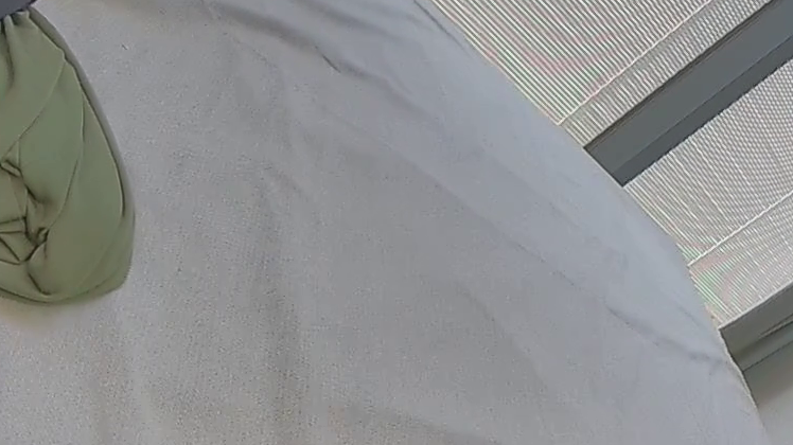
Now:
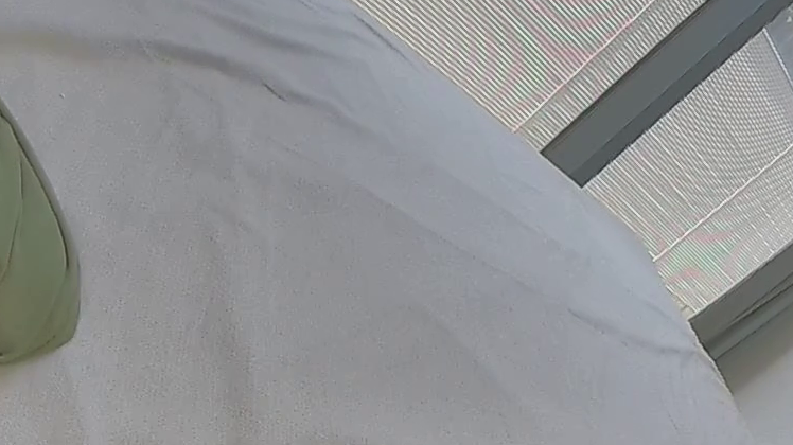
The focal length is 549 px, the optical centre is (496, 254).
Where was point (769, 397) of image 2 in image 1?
[792, 414]
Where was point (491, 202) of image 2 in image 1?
[535, 193]
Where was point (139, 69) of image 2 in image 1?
[201, 28]
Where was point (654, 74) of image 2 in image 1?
[703, 79]
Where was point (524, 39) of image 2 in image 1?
[575, 34]
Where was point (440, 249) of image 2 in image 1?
[485, 233]
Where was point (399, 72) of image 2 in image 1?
[451, 56]
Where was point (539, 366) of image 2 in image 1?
[575, 358]
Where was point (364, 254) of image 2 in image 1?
[412, 231]
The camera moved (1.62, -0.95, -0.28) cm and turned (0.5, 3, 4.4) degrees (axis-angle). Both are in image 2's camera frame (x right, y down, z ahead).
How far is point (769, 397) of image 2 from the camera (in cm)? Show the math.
In image 1: (792, 414)
Lens distortion: too large to triangulate
Estimated depth ≈ 191.5 cm
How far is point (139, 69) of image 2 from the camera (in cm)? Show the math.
In image 1: (201, 28)
Lens distortion: too large to triangulate
Estimated depth ≈ 37.3 cm
